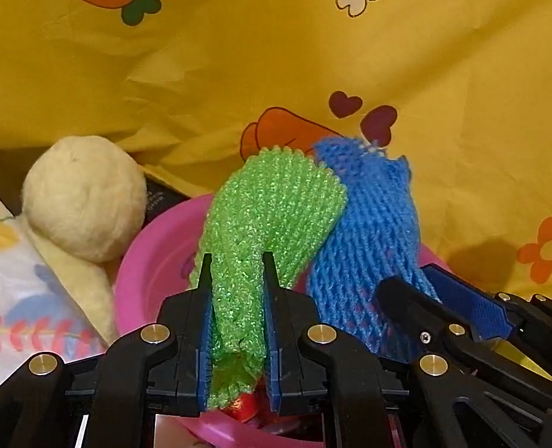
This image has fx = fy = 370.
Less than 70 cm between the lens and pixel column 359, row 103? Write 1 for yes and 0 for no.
1
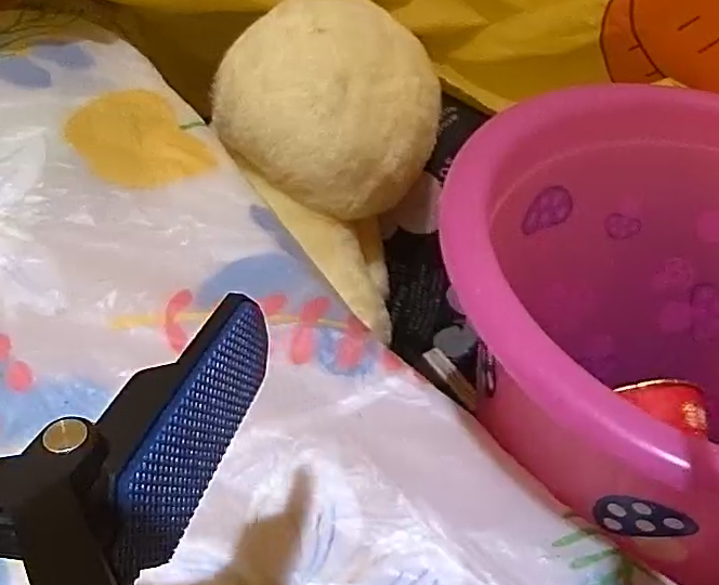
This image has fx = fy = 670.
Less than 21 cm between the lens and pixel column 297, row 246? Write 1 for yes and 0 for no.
0
